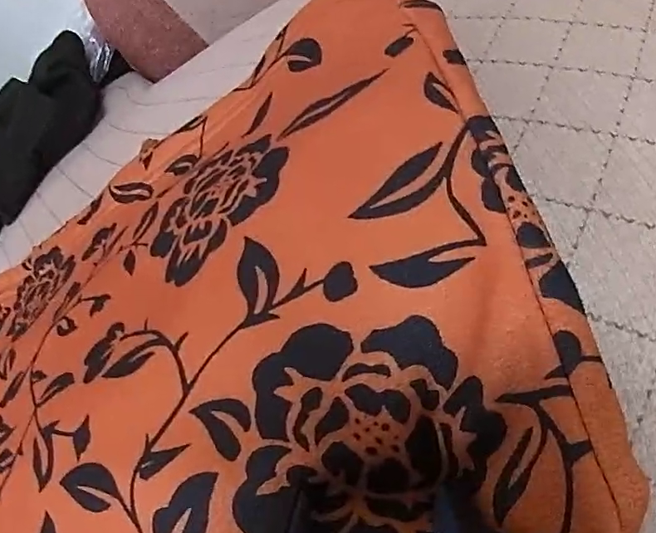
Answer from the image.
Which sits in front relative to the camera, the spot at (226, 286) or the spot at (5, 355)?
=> the spot at (226, 286)
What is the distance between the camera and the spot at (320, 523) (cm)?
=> approx. 11.2 cm
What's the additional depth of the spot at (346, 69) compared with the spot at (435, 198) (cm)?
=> approx. 5.4 cm
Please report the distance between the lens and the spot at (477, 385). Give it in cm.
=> approx. 10.4 cm
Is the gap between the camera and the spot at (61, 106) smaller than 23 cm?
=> no
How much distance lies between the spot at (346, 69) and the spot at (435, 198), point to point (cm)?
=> approx. 8.2 cm
